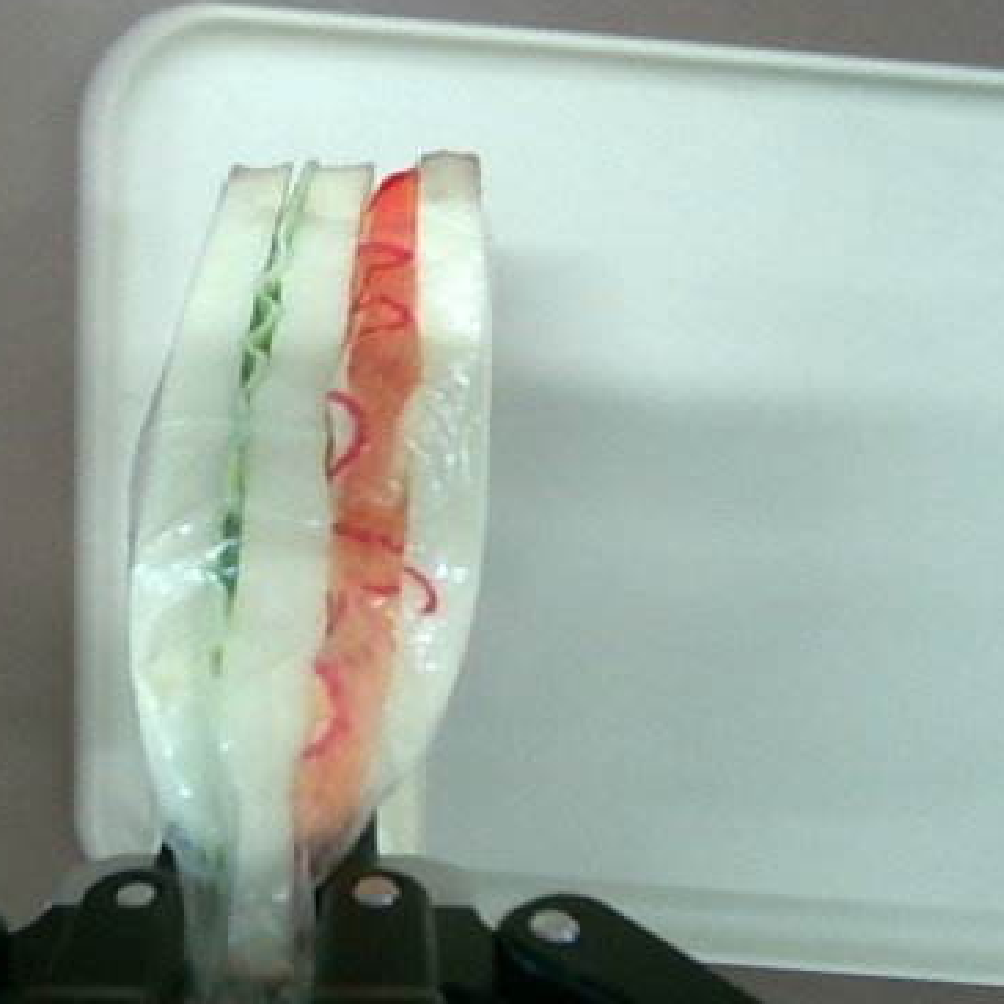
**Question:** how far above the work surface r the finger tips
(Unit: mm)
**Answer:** Roughly 150 mm

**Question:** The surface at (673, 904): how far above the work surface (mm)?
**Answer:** Roughly 0 mm

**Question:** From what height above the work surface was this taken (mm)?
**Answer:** Roughly 294 mm

